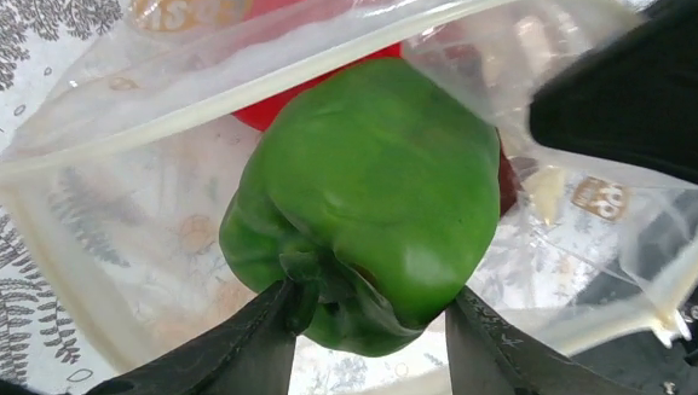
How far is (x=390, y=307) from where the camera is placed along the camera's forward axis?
0.398 ft

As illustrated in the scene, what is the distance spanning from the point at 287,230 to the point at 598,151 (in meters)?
0.08

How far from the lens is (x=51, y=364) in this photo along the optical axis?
0.22 metres

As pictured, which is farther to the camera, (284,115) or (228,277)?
(228,277)

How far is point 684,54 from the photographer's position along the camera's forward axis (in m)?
0.10

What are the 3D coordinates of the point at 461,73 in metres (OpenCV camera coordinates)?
(0.028, -0.031, 0.131)

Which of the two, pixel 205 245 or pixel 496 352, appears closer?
pixel 496 352

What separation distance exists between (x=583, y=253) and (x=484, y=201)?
23.0cm

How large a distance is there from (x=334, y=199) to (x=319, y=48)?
0.03 meters

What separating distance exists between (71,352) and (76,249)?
4.4 centimetres

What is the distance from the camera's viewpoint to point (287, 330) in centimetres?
12.7

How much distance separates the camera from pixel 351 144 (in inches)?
4.96

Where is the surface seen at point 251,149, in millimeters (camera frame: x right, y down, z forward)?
(-49, -24, 266)

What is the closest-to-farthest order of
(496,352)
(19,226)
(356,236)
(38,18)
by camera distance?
(496,352)
(356,236)
(19,226)
(38,18)

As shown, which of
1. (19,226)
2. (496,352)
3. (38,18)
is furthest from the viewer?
(38,18)

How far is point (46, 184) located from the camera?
0.23 metres

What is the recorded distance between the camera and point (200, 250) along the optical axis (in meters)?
0.25

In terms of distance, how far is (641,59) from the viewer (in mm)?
110

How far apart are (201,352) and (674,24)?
0.11 metres

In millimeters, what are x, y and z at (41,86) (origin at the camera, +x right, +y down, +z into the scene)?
(-136, -49, 239)

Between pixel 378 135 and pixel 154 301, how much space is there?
0.16m

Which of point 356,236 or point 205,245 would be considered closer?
point 356,236

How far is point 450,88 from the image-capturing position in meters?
0.14
